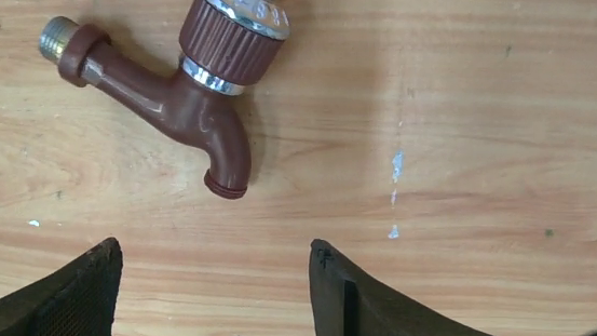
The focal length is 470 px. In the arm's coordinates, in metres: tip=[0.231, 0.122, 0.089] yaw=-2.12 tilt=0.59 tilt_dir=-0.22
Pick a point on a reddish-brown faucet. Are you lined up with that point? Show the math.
Reddish-brown faucet: pixel (187, 97)
Where the gripper would land: (257, 183)
Gap right in the image ≈ -0.025 m
Gap up in the image ≈ 0.042 m
Image right, in the arm's axes = (cos(yaw), sin(yaw)) = (cos(-2.12), sin(-2.12)) = (-0.522, -0.853)
Image up, in the arm's axes = (-sin(yaw), cos(yaw)) = (0.853, -0.522)
Move = gap right · image right + gap up · image up = -0.025 · (-0.522, -0.853) + 0.042 · (0.853, -0.522) = (0.049, -0.001) m
Target = tip + move = (0.231, 0.122) + (0.049, -0.001) = (0.280, 0.121) m
Distance to move = √(0.049² + (-0.001)²) = 0.049 m
Lined up (within 0.02 m)? 0.049 ≥ 0.02, so no
